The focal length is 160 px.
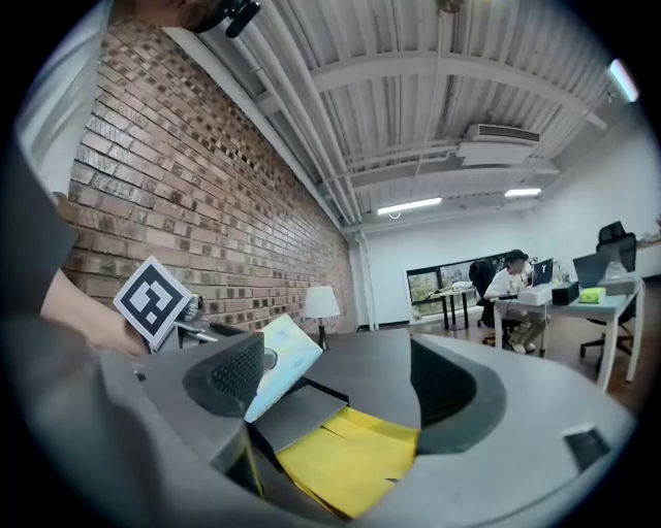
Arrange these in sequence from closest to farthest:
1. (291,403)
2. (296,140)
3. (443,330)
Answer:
(291,403) < (296,140) < (443,330)

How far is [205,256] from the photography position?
21.70 inches

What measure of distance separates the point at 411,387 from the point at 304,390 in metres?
0.319

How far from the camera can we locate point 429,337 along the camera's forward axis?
0.246 feet

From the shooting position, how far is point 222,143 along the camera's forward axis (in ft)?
2.125

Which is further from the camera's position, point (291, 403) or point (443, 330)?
point (443, 330)

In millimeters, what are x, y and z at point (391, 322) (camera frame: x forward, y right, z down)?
(3641, 1488, 1539)

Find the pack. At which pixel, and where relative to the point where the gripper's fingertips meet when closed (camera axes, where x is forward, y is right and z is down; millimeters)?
[281,365], offset (57, -56, 74)

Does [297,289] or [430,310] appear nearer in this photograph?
[297,289]

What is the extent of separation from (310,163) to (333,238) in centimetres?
130.2

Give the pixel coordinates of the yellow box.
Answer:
[345, 458]

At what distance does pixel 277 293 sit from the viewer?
1.002 meters

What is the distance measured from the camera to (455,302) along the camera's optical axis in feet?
10.285

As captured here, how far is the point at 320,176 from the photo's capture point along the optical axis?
94.01 inches

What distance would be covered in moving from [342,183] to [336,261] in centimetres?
127.4

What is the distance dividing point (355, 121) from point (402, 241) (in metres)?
3.038

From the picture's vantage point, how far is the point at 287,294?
3.666 feet

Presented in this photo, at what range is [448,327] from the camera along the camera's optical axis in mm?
2626

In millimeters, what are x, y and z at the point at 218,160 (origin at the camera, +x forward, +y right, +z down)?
(629, -611, -541)
